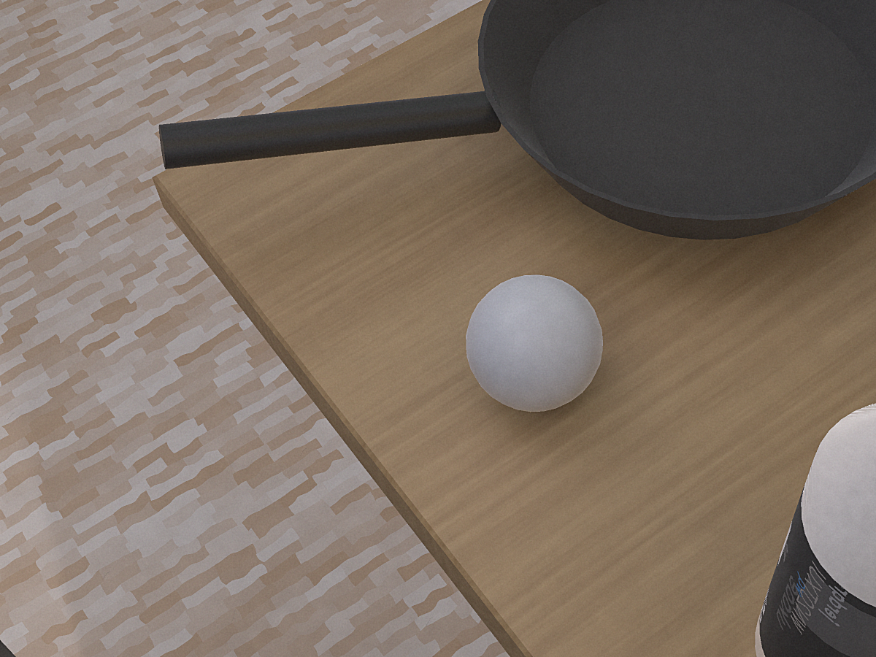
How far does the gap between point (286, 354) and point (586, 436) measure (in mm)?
157

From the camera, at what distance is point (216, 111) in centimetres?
179.0

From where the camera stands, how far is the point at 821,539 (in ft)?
1.39

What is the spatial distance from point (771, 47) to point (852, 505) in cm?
39.3

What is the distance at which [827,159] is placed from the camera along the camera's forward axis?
0.68 meters

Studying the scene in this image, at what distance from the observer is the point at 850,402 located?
1.977ft

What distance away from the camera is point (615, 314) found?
64.0 centimetres

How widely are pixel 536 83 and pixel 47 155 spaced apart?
1196 millimetres

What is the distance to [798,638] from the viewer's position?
1.566ft

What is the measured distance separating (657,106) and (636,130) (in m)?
0.02

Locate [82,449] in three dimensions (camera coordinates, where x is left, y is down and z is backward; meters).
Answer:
(0.410, 0.139, -1.496)

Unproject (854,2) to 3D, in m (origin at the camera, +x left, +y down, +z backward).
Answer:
(-0.232, -0.181, -0.722)

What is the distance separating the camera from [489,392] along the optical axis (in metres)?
0.59

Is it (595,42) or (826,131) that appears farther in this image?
(595,42)

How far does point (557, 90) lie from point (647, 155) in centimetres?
6.8

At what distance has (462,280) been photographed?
0.66m

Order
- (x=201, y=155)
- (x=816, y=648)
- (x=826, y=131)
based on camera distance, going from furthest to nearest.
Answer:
(x=826, y=131)
(x=201, y=155)
(x=816, y=648)

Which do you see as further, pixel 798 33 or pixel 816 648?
pixel 798 33

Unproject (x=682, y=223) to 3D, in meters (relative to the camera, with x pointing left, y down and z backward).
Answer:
(-0.119, -0.051, -0.628)

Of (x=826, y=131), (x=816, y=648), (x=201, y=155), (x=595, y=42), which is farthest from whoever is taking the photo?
(x=595, y=42)

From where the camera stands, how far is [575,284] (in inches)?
25.67

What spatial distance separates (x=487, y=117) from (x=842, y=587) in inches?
12.89
